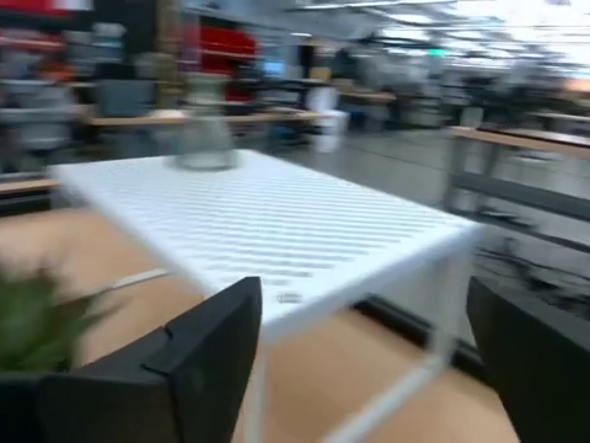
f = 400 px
**Question:** camera to the spot at x=246, y=369 distance pls
In m, please. Round it. Number only.
**Answer:** 0.1

**Question:** Nearer to camera: the spot at x=536, y=119, or the spot at x=94, y=302?
**Answer:** spot at x=94, y=302

**Question:** How much greater is the camera distance to the spot at x=364, y=116 than to the spot at x=248, y=254 (m)? Round it. Number only.
**Answer:** 5.3

**Question:** If I'm looking through this camera, how far away is the spot at x=440, y=21 (m)? Round it. Number only.
**Answer:** 4.6

**Question:** Give the depth of the spot at x=274, y=86 relative to the camera. In m, please. Round it. Number only.
**Answer:** 4.8

**Question:** The spot at x=248, y=254 to the spot at x=536, y=119, how far (m)? Round it. Number only.
**Answer:** 2.8

**Question:** What is the true 3D distance from the spot at x=364, y=116 to the spot at x=94, y=302 (m)? Round it. Number only.
**Answer:** 5.6

